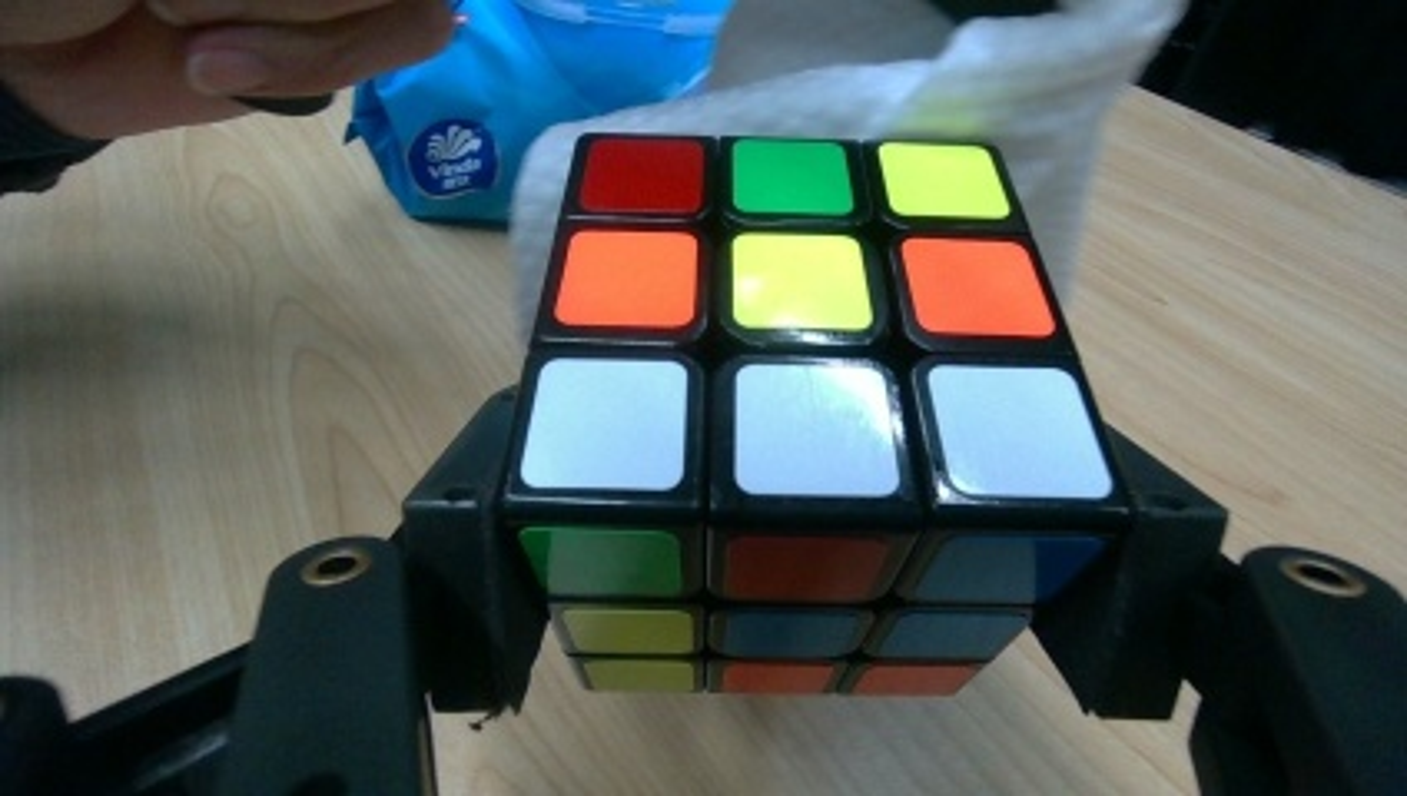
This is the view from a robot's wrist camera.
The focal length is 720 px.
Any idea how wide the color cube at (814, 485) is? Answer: 2 in.
